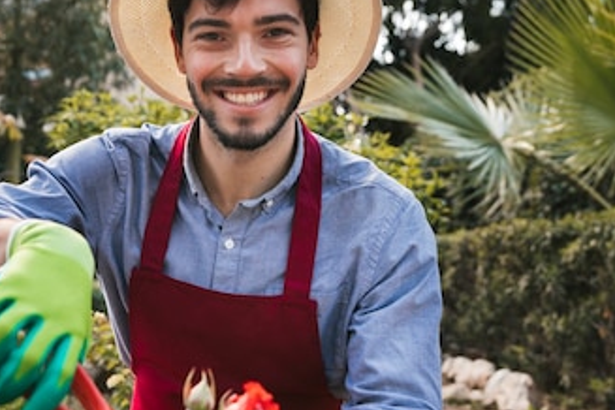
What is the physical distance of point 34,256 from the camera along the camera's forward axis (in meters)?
1.16

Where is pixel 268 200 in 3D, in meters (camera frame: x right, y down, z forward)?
(-0.07, -0.01, 1.84)

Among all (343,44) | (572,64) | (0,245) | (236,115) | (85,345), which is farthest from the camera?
(572,64)

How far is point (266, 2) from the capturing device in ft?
5.91

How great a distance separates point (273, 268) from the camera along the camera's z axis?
178 cm

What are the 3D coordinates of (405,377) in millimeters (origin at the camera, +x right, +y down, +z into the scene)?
(148, 263, 1532)

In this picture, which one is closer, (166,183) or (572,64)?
(166,183)

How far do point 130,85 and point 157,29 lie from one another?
433 inches

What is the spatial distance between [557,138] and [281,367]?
4.38 metres

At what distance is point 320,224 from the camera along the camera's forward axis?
179 centimetres

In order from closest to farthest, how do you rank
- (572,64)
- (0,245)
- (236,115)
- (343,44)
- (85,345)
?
(85,345) < (0,245) < (236,115) < (343,44) < (572,64)

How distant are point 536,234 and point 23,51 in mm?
7924

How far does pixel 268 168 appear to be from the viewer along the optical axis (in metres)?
1.87

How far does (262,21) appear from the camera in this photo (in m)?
1.78

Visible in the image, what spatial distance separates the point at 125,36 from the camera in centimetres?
211

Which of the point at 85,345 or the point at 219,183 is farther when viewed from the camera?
the point at 219,183

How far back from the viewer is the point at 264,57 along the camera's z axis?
177cm

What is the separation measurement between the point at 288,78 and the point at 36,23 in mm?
10956

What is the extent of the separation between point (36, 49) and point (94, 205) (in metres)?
10.8

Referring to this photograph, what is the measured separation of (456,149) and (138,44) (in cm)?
456

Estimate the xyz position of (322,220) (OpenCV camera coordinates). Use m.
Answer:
(0.03, 0.03, 1.80)

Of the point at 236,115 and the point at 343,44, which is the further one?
the point at 343,44

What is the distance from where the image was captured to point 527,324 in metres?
6.10
